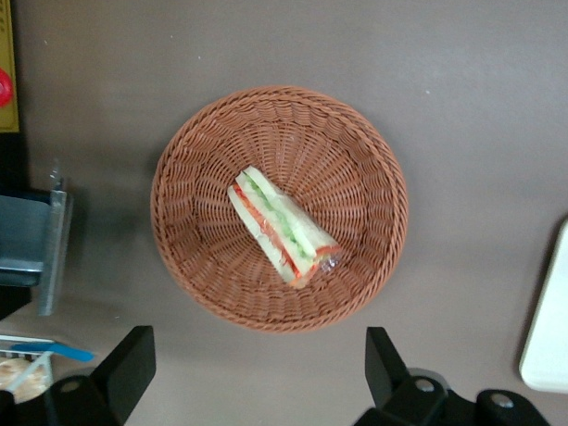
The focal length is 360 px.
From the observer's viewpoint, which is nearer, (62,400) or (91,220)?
(62,400)

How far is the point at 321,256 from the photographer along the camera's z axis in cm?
36.0

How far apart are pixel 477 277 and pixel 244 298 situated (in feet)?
1.016

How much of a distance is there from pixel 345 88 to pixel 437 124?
0.117 metres

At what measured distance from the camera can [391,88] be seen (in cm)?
41.3

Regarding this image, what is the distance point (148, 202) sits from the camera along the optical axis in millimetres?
473

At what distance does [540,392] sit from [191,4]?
69.6 cm

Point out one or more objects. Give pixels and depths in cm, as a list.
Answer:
- tray (556, 313): 47.1 cm
- basket (362, 157): 40.4 cm
- sandwich (282, 228): 36.8 cm

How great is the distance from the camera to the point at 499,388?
1.688 ft

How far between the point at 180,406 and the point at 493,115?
23.84 inches

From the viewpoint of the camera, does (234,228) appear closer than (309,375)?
Yes

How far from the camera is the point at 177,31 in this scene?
412 millimetres

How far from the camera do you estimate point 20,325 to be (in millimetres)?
543

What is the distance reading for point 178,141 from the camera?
392 millimetres

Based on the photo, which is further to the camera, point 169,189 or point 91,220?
point 91,220

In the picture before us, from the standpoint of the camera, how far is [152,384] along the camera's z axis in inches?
21.97

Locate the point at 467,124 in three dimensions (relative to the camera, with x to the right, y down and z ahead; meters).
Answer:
(0.216, -0.104, 0.418)

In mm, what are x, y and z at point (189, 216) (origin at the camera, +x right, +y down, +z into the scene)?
(-119, 4, 456)
